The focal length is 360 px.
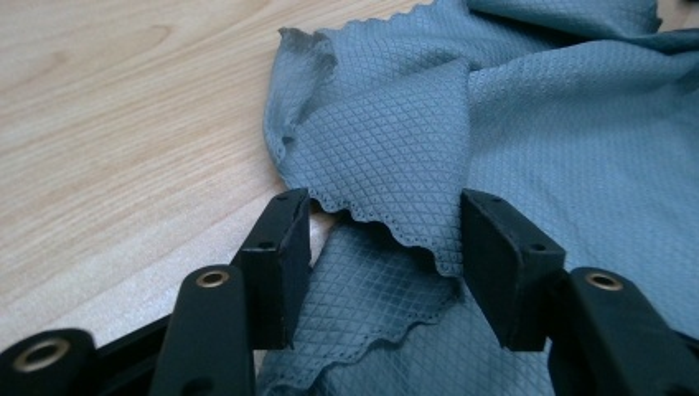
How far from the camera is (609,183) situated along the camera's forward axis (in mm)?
117

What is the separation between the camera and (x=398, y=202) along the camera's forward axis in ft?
0.29

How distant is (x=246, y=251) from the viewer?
6.8cm

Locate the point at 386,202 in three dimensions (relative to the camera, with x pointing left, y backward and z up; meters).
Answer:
(-0.009, -0.090, -0.001)

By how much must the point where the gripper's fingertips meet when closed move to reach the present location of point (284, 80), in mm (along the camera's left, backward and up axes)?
(33, -12, 49)

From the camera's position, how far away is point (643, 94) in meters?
0.14

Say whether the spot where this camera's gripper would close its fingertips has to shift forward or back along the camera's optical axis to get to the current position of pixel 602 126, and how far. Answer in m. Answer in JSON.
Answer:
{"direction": "forward", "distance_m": 0.021}

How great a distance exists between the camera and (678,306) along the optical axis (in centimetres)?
9.3

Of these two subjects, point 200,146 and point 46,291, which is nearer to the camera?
point 46,291

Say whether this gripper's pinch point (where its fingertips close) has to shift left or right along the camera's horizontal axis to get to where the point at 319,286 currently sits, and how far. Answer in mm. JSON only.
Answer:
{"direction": "left", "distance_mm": 17}

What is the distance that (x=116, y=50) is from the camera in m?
0.15

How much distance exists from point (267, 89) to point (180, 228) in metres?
0.06

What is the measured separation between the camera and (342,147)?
9.9 centimetres

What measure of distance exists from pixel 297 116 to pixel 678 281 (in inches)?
4.60

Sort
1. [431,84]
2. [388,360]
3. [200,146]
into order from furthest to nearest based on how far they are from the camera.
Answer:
[200,146] > [431,84] > [388,360]

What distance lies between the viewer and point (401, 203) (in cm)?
8.9

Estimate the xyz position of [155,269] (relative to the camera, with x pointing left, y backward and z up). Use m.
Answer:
(0.057, -0.104, -0.021)

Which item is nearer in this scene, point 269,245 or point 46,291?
point 269,245

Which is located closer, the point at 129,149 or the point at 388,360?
the point at 388,360

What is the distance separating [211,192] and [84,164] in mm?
45

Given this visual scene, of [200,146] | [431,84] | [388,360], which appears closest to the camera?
[388,360]

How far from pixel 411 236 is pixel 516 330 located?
3.0 centimetres

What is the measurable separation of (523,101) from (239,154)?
0.326ft

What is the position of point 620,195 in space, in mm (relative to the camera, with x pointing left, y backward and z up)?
(-87, -114, 1)

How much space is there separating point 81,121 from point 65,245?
1.96 inches

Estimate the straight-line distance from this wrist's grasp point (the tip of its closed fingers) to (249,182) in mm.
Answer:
46

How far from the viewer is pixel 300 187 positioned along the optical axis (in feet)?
0.33
